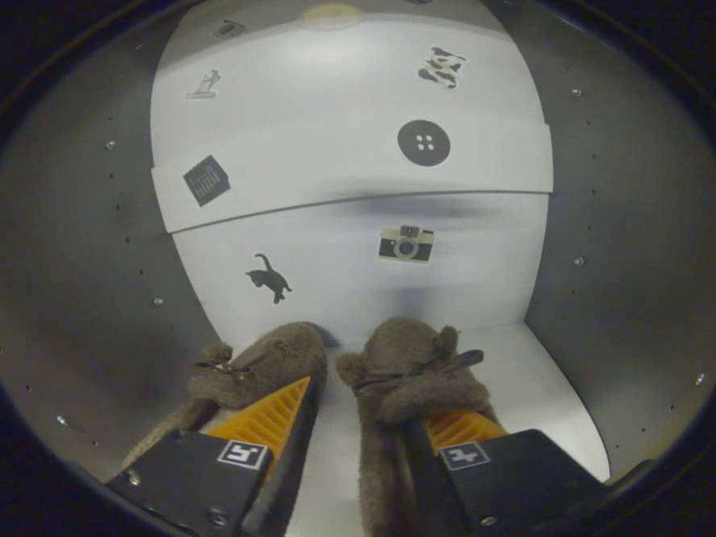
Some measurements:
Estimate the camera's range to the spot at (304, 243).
200 mm.
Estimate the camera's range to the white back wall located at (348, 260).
208 mm.
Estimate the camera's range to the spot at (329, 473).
123 mm.
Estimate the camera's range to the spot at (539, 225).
193 mm.
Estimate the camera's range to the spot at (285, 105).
153 mm.
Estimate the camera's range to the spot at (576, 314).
159 mm.
